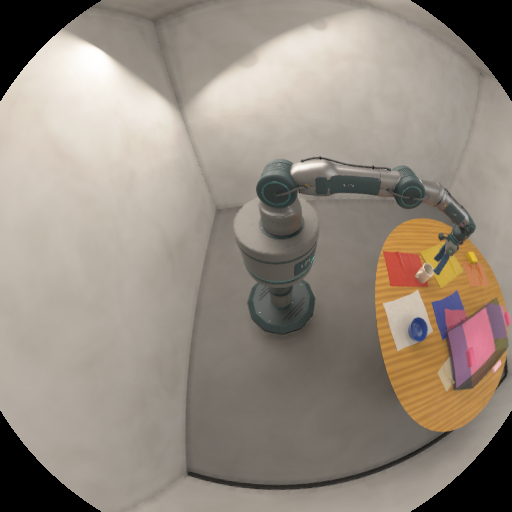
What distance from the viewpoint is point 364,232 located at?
1811mm

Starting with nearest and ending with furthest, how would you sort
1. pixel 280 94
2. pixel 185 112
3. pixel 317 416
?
pixel 317 416 < pixel 280 94 < pixel 185 112

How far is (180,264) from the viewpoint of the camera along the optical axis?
1407mm

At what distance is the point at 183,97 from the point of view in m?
1.163

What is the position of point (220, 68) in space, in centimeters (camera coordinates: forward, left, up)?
(95.7, 31.7, 167.5)

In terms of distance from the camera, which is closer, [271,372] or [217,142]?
[271,372]

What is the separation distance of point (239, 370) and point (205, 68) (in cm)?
262.9

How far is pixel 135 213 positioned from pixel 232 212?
151.7cm

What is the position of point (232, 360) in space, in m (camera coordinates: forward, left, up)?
(1.276, 0.189, -0.842)

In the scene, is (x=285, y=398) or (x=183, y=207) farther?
(x=183, y=207)

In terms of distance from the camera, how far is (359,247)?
1.708m

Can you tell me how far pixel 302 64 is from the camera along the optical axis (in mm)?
904

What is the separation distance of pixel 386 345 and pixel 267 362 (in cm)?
93.1

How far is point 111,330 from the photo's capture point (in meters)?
0.627

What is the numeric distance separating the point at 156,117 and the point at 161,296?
136.7 centimetres

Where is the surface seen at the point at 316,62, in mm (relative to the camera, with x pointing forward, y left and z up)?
(864, -540, 1727)

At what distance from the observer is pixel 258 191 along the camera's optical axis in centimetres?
50.3

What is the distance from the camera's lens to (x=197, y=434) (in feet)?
2.924

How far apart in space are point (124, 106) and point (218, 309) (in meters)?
1.753

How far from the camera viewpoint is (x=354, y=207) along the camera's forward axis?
2066 millimetres

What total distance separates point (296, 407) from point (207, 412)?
701 millimetres

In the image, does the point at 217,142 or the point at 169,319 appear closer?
the point at 169,319

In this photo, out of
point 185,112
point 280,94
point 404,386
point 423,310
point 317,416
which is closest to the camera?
point 404,386
